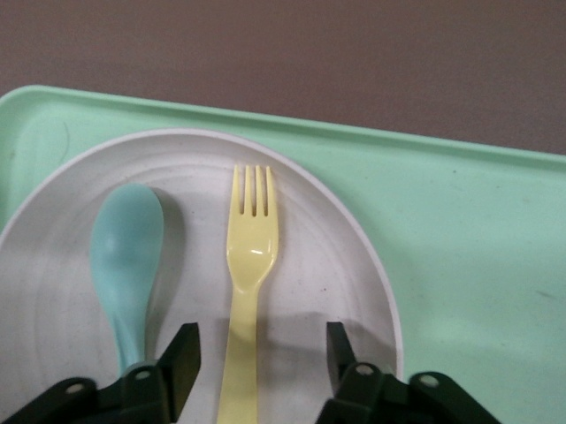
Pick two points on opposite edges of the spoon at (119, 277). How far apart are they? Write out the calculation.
Physical span ≈ 2.8 cm
Edge pixels: (91, 273), (152, 282)
Span in the image = sqrt((152 - 91)^2 + (282 - 273)^2) = 62 px
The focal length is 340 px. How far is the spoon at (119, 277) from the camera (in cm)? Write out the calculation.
Distance = focal length * physical span / span in the image = 340 * 2.8 / 62 = 15.4 cm
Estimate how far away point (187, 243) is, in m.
0.17
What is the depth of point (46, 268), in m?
0.17
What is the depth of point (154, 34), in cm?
18.0
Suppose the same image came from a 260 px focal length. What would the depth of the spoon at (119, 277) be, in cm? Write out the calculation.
Distance = focal length * physical span / span in the image = 260 * 2.8 / 62 = 11.7 cm
